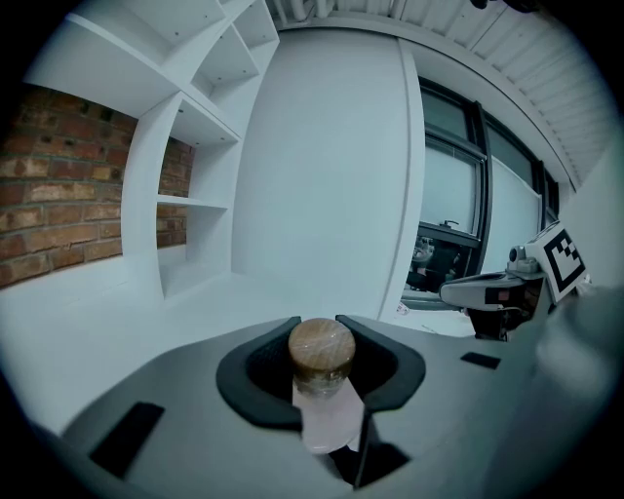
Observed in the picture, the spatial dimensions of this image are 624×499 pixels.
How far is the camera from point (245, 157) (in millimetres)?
735

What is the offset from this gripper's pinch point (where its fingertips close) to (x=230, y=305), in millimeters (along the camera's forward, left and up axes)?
(217, 215, -89)

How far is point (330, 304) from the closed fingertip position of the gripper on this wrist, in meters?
0.771

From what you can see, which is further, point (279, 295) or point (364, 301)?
point (364, 301)

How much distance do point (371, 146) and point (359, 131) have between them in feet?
0.369

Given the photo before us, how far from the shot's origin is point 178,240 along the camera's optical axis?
1.728 feet

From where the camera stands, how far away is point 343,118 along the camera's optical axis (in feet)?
2.110

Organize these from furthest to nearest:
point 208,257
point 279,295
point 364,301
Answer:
point 364,301 → point 208,257 → point 279,295

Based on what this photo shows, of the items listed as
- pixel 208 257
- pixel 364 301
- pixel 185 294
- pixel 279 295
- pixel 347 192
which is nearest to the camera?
pixel 185 294

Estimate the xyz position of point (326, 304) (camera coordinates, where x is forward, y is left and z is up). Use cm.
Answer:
(82.8, -7.6, -32.8)

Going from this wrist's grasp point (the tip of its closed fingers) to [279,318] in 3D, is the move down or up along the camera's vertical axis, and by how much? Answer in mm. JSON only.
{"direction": "down", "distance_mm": 112}

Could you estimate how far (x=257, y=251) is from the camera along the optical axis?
32.30 inches

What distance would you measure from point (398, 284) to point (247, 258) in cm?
89.2

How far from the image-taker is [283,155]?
2.342ft

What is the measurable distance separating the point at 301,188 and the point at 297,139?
282mm

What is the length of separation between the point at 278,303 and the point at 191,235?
1.504 feet

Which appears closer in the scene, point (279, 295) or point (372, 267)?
point (279, 295)

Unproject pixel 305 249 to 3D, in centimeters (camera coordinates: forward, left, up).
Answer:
(78.8, 4.0, -0.7)

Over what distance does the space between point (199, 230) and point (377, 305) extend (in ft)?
3.182

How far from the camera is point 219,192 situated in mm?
456

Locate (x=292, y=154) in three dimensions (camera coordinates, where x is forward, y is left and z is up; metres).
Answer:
(0.708, 0.108, 0.507)

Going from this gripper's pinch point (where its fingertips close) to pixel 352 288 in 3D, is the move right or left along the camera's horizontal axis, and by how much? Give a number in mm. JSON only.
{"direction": "right", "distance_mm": 212}

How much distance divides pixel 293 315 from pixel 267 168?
753 millimetres

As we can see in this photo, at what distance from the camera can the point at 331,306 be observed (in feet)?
2.713

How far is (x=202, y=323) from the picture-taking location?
0.240 meters

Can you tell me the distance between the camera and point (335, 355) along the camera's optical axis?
0.071 metres

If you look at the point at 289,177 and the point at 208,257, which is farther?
the point at 289,177
